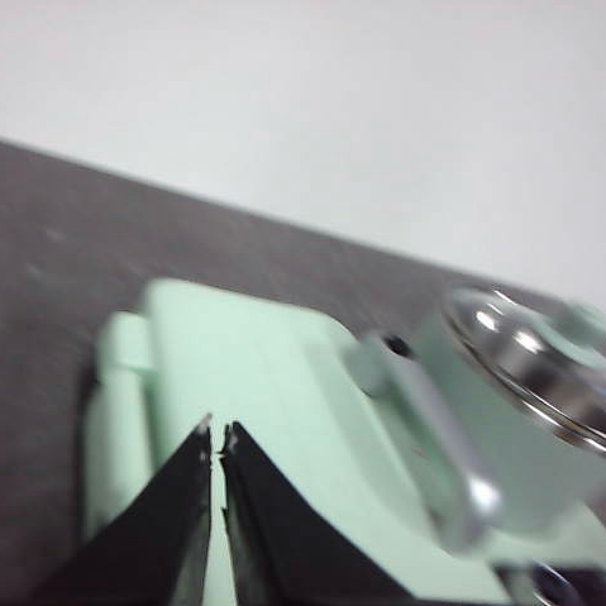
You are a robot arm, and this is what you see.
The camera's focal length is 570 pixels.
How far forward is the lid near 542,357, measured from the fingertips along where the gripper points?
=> 0.230 m in the pointing direction.
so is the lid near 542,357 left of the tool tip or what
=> nope
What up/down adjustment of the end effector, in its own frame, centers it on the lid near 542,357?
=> Go 0.091 m down.
